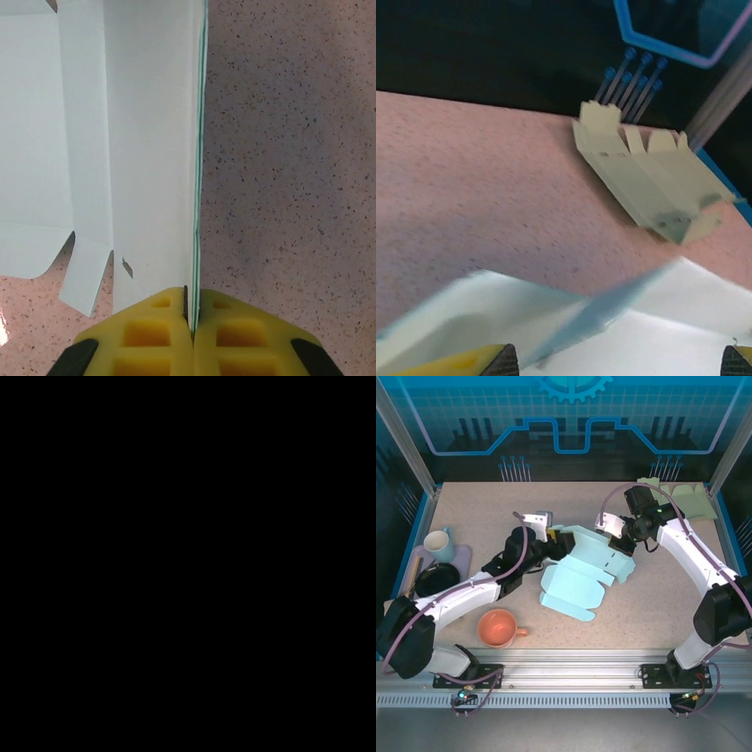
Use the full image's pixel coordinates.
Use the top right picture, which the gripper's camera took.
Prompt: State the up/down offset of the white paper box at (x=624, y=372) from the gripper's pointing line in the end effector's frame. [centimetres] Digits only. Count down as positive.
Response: 7.4

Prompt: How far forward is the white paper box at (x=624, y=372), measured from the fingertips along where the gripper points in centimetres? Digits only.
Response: 6.4

